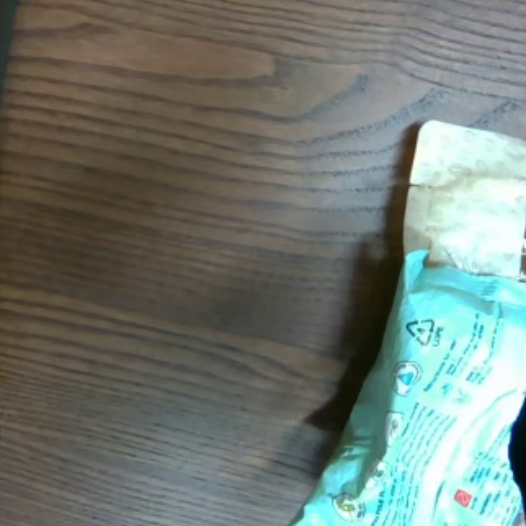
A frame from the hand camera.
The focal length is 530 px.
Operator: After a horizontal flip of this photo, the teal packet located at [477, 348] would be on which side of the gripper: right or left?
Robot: left
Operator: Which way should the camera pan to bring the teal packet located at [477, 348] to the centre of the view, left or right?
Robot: right
